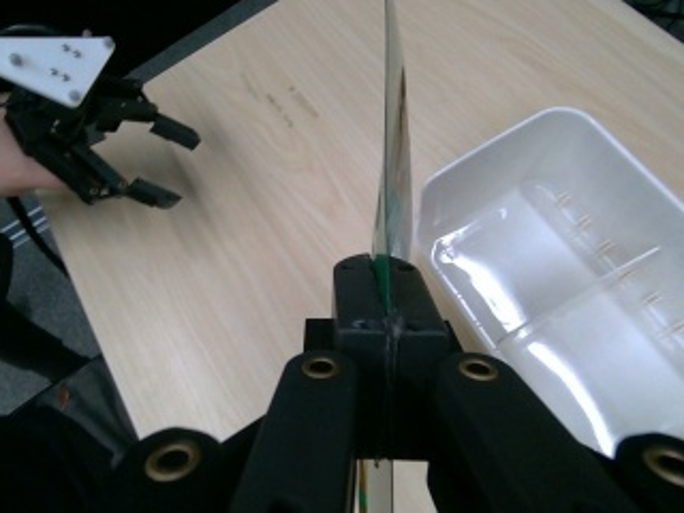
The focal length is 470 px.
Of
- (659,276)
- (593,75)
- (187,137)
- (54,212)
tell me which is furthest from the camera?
(54,212)

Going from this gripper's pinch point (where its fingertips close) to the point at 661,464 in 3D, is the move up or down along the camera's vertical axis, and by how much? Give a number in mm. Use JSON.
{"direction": "down", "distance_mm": 18}

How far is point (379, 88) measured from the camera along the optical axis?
47.1 cm

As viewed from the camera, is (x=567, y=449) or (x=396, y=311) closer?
(x=567, y=449)

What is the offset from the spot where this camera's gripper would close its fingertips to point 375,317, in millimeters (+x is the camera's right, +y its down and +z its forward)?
(1, 5, -28)

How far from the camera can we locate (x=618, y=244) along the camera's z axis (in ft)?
1.17

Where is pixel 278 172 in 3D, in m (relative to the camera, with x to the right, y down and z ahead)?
(-0.062, -0.083, 0.453)

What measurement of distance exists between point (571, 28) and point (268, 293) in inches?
15.51

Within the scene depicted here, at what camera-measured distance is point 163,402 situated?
0.39 meters

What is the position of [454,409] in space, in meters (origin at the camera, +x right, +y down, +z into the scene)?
(0.015, 0.021, 0.065)

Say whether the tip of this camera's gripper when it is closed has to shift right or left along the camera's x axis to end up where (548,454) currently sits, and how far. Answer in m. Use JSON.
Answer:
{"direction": "right", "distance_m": 0.020}

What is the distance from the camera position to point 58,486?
1.382 ft

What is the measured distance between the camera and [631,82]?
0.43 m

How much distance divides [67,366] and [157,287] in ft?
1.09

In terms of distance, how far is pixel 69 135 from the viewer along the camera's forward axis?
33.9cm

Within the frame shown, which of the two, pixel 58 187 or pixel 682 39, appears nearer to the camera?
pixel 58 187

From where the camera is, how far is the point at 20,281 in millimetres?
1217

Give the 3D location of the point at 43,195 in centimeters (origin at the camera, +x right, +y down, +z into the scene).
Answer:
(-32.0, -6.5, 48.4)

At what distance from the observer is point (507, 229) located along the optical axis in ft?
1.31

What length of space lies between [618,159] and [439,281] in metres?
0.15

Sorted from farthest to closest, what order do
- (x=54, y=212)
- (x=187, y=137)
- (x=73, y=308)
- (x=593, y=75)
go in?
(x=73, y=308), (x=54, y=212), (x=593, y=75), (x=187, y=137)

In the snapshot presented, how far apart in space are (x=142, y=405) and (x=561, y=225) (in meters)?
0.38

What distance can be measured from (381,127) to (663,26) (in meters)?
1.22

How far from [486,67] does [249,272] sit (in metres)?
0.31

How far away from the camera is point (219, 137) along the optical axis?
478 mm

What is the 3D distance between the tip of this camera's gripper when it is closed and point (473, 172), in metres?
0.26

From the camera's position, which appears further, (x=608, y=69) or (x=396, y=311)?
(x=608, y=69)
